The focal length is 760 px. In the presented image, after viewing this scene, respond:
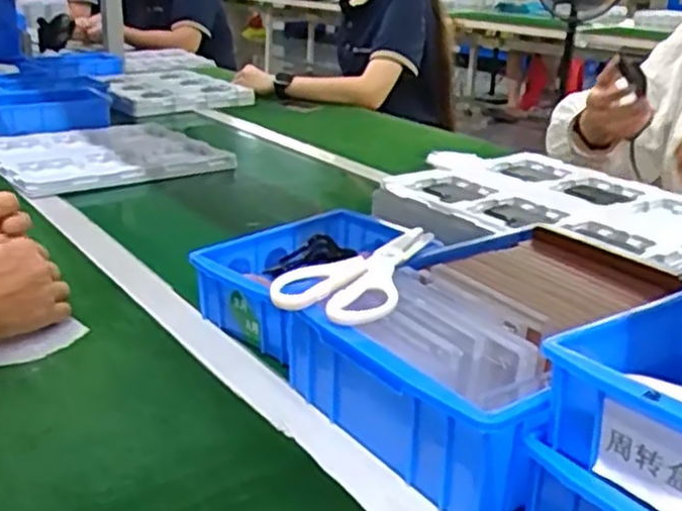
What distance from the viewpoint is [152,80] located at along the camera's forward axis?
1928 millimetres

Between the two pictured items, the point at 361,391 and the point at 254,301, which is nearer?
the point at 361,391

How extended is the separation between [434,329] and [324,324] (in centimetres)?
7.4

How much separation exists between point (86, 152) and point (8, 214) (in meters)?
0.570

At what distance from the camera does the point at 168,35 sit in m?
2.743

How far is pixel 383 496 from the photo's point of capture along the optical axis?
465 millimetres

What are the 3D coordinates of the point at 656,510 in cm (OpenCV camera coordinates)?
(15.0, 12.1, 36.9)

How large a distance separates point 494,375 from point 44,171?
0.850m

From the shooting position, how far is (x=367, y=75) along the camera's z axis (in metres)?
1.690

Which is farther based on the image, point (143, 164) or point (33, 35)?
point (33, 35)

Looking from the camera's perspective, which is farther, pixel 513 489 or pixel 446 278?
pixel 446 278

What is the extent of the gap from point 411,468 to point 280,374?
0.166 meters

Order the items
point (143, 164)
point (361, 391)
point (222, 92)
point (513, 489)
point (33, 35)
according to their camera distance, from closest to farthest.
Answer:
1. point (513, 489)
2. point (361, 391)
3. point (143, 164)
4. point (222, 92)
5. point (33, 35)

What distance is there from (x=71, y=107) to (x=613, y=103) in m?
0.932

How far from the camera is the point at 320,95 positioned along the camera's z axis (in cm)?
177.0

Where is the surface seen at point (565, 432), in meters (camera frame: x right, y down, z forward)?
(0.118, 0.093, 0.406)

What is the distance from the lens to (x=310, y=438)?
1.713 feet

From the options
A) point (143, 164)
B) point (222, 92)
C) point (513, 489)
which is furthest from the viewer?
point (222, 92)

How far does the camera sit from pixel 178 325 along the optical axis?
0.697 m

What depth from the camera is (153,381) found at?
0.585 m

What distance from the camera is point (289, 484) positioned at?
1.549 feet

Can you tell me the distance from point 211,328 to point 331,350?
20.3 centimetres

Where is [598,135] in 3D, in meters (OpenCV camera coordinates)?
(0.368, -0.171, 1.106)
